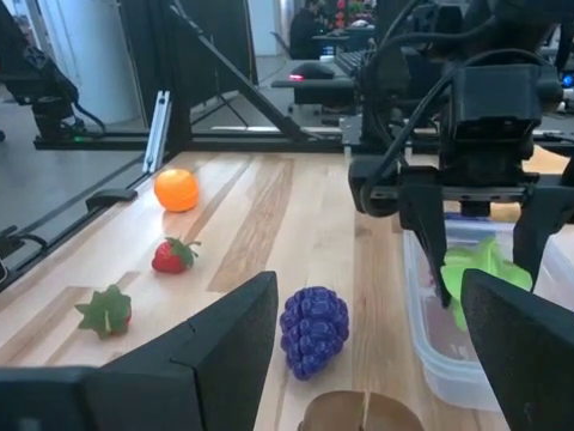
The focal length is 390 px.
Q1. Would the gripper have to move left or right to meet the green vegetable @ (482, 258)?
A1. right

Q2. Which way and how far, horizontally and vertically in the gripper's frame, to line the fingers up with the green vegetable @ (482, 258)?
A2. 7.7 cm right, 4.6 cm down

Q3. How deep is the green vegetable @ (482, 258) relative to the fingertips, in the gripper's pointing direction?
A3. 11.0 cm

